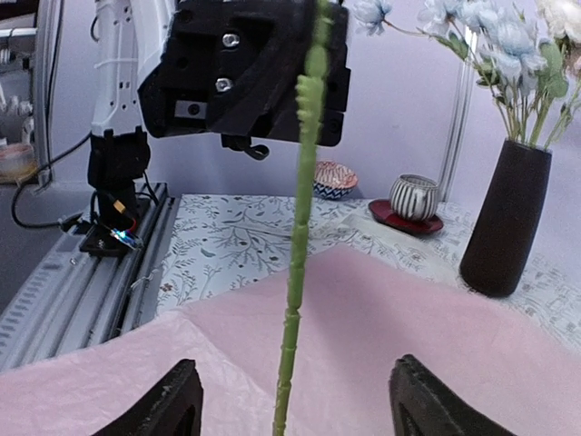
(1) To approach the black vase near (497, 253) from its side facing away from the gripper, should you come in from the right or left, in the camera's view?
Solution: right
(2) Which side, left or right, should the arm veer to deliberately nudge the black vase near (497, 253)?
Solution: right
